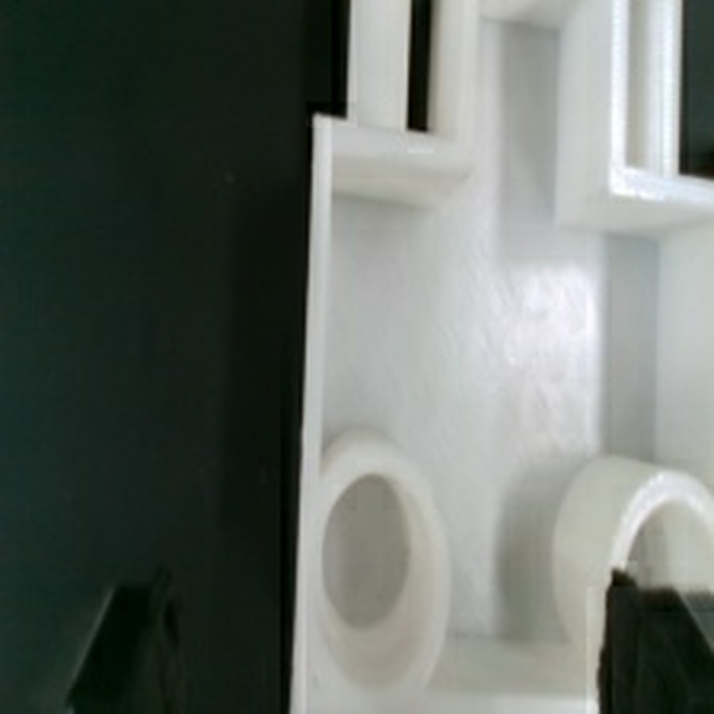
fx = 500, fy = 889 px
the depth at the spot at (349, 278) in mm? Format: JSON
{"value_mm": 133}

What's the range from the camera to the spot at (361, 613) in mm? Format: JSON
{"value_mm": 131}

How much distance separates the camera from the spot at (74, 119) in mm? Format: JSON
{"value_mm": 127}

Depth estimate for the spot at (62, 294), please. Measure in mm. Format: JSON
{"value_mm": 126}

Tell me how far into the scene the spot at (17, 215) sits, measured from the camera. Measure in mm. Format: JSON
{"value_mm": 126}

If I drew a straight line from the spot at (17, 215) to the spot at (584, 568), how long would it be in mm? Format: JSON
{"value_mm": 148}

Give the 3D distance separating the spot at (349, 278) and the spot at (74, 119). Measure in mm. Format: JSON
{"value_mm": 73}

